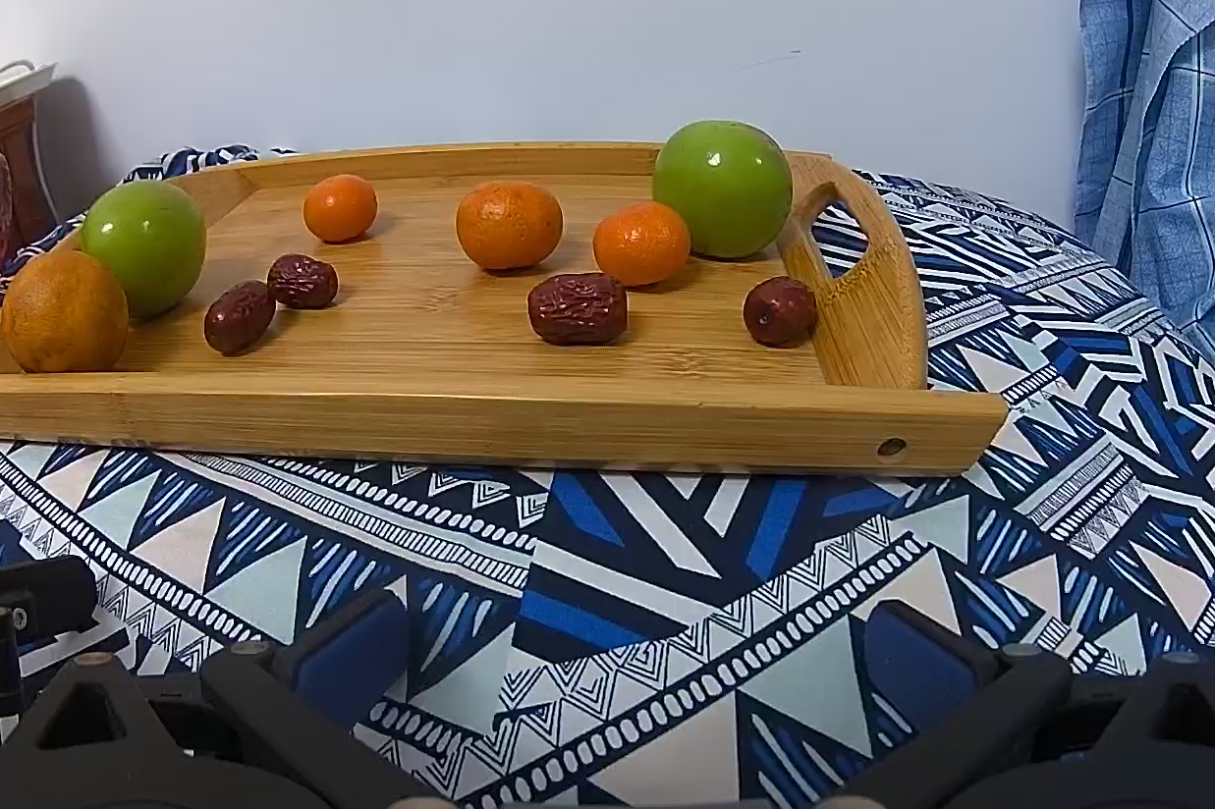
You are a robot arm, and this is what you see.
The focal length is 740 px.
In the camera's image, would moving the orange located at (508, 222) straight to the right head it toward the green apple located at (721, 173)?
[1] no [2] yes
Answer:
[2]
Would a coin placed midway between the orange located at (508, 222) and the green apple be on the left of the green apple in the photo?
[1] yes [2] no
Answer:
[1]
